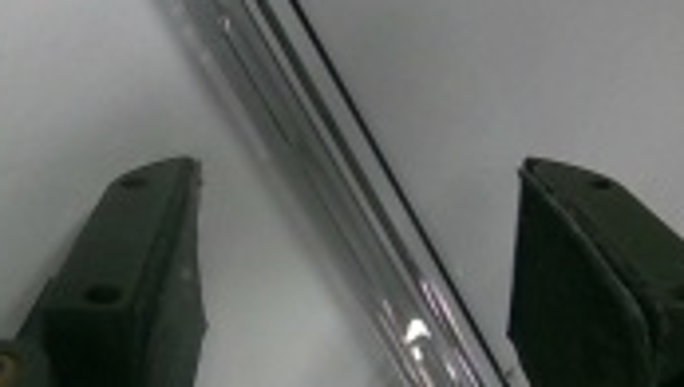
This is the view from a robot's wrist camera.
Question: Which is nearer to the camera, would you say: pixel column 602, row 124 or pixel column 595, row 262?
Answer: Pixel column 595, row 262

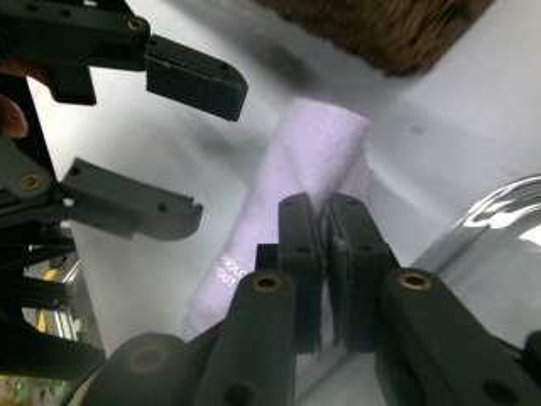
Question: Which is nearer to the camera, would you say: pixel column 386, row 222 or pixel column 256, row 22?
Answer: Pixel column 386, row 222

